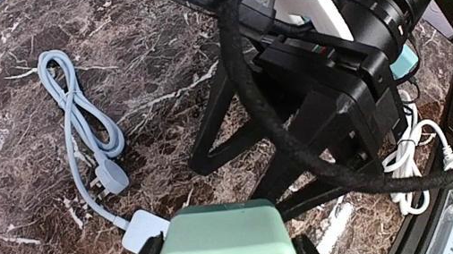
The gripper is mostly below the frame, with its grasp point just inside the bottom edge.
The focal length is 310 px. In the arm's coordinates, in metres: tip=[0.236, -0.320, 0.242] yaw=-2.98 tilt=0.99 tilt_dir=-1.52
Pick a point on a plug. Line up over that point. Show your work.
Plug: at (112, 177)
Spot straight below the gripper: (231, 252)
Offset right in the image ≈ -0.084 m
Offset up in the image ≈ 0.074 m
Image right, in the arm's axes = (cos(yaw), sin(yaw)) = (cos(-2.98), sin(-2.98)) = (-0.987, -0.161)
Image up, in the arm's axes = (-sin(yaw), cos(yaw)) = (0.161, -0.987)
Move = offset right · image right + offset up · image up = -0.084 · (-0.987, -0.161) + 0.074 · (0.161, -0.987) = (0.095, -0.060) m
Goal = tip + move = (0.236, -0.320) + (0.095, -0.060) = (0.331, -0.380) m
Distance to move = √(0.095² + (-0.060)²) = 0.112 m
Lined up before moving (within 0.02 m)? 0.112 ≥ 0.02, so no
